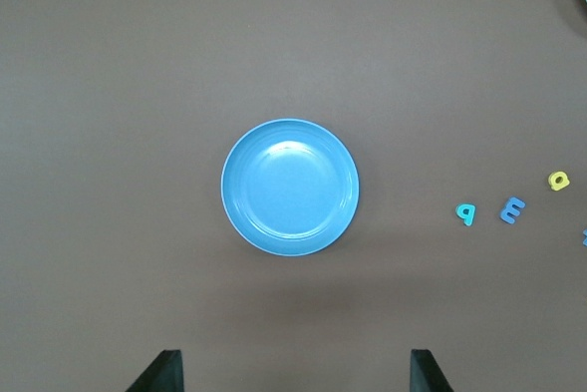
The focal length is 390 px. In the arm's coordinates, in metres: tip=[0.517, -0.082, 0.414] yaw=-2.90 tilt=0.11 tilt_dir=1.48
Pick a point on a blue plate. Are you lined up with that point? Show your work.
Blue plate: at (289, 177)
Going straight down, the gripper lands at: (325, 200)
Offset right in the image ≈ -0.051 m
Offset up in the image ≈ 0.035 m
Image right, in the arm's axes = (cos(yaw), sin(yaw)) = (cos(-2.90), sin(-2.90)) = (-0.971, -0.239)
Image up, in the arm's axes = (-sin(yaw), cos(yaw)) = (0.239, -0.971)
Move = offset right × image right + offset up × image up = -0.051 × (-0.971, -0.239) + 0.035 × (0.239, -0.971) = (0.058, -0.022) m
New position = tip + move = (0.517, -0.082) + (0.058, -0.022) = (0.575, -0.104) m
Distance to move = √(0.058² + (-0.022)²) = 0.062 m
Lined up (within 0.02 m)? 0.062 ≥ 0.02, so no
